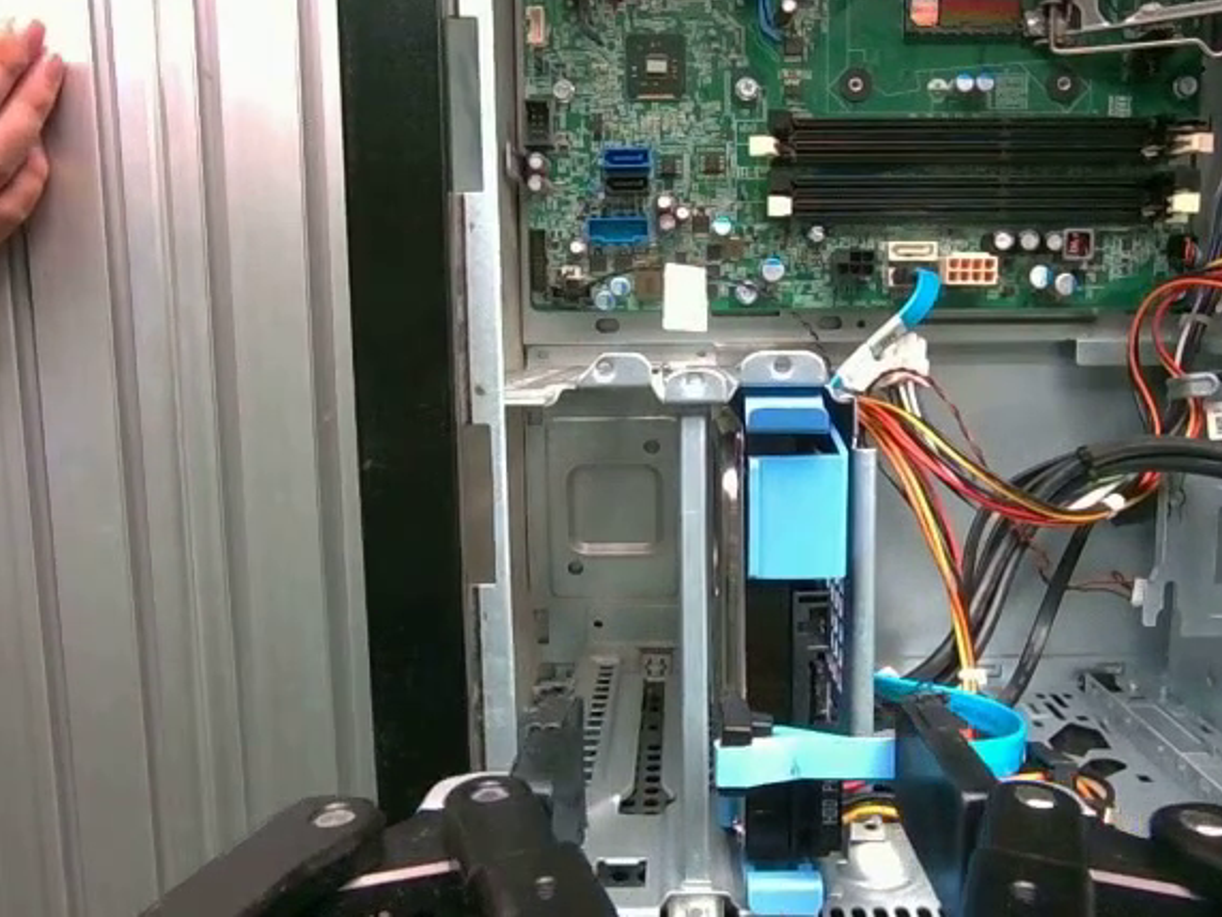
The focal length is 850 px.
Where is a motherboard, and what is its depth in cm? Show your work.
Position in the image: (802, 95)
Endpoints: (524, 102), (1197, 102)
Size in the image = 1197 - 524 = 673 px
Real size ≈ 24.3 cm
Distance = focal length · real size / size in the image = 850 · 24.3 / 673 = 30.7 cm
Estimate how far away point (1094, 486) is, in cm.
27.6
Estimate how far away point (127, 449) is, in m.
0.336
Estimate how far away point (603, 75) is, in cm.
30.4
